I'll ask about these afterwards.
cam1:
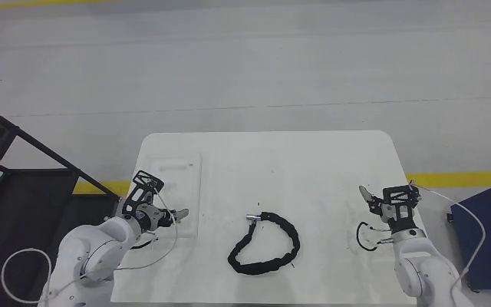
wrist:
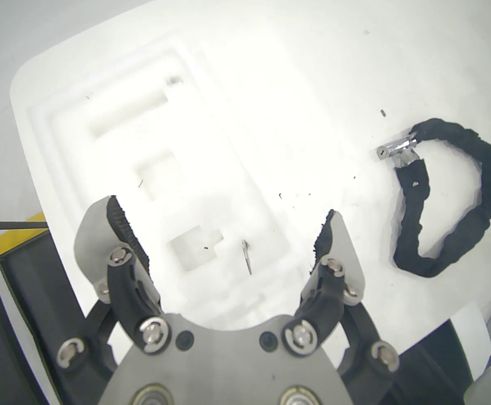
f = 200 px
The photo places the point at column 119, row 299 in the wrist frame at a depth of 2.6 in.
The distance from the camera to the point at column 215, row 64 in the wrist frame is 10.1 in.
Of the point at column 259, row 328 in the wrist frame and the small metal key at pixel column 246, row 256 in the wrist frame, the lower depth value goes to the point at column 259, row 328 in the wrist frame.
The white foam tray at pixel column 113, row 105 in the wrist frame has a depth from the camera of 9.2 in.
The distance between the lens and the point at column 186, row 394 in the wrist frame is 1.8 in.
